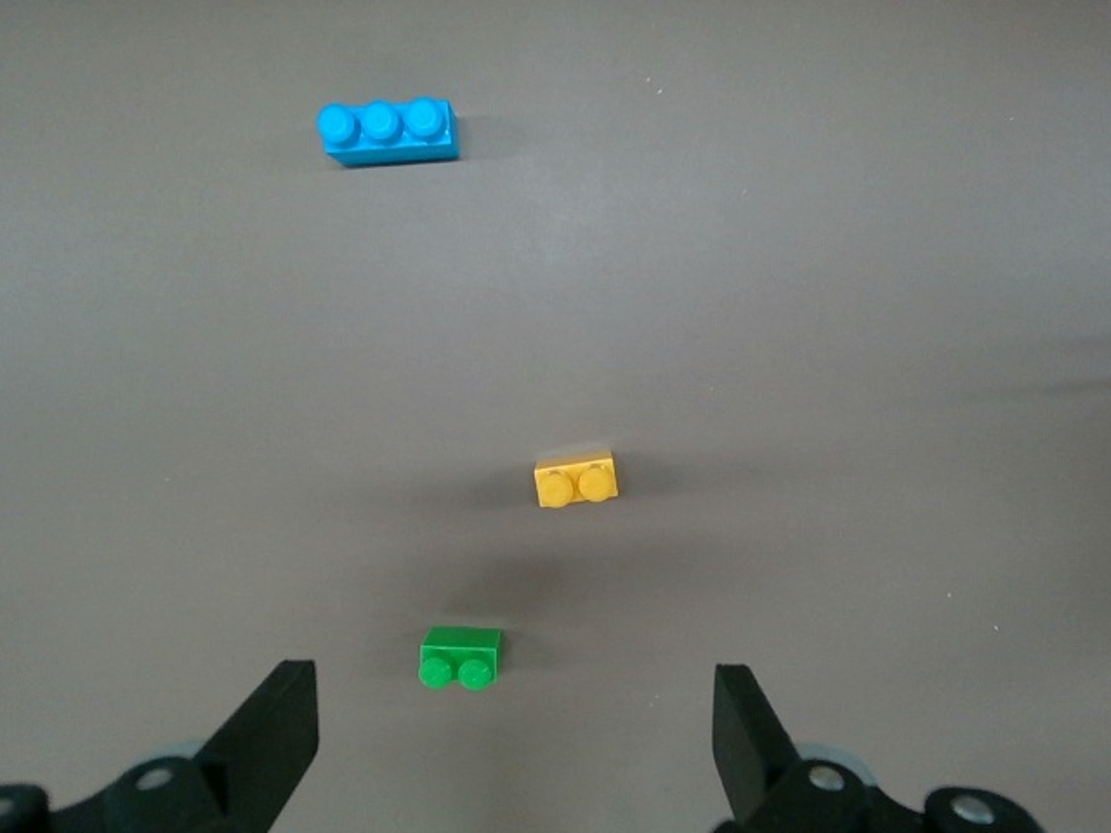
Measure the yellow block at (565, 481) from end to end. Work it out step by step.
Physical span ≈ 6.0 cm
Opposite edges: (537, 485), (615, 474)
Span in pixels = √((615 - 537)² + (485 - 474)²) = 79 px
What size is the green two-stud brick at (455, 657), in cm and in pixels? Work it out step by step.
Physical span ≈ 6.4 cm
Opposite edges: (421, 656), (499, 660)
Span in pixels = √((499 - 421)² + (660 - 656)²) = 78 px
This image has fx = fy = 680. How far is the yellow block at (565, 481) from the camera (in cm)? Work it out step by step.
Depth = focal length × physical span / span in pixels = 680 × 6.0 / 79 = 51.6 cm
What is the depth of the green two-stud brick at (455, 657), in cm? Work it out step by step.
Depth = focal length × physical span / span in pixels = 680 × 6.4 / 78 = 55.8 cm
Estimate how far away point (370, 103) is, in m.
0.48
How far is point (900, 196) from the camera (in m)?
0.53
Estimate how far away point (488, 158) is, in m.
0.53
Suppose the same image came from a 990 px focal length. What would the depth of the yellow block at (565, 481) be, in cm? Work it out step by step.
Depth = focal length × physical span / span in pixels = 990 × 6.0 / 79 = 75.2 cm
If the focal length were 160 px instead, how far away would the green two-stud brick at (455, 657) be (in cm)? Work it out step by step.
Depth = focal length × physical span / span in pixels = 160 × 6.4 / 78 = 13.1 cm
